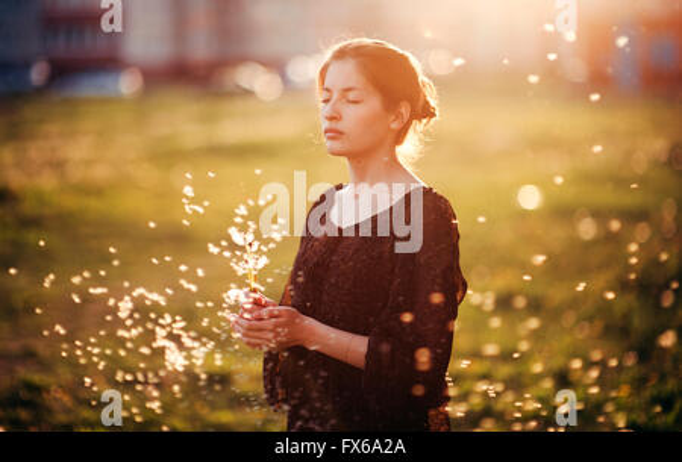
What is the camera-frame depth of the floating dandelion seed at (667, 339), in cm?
622.7
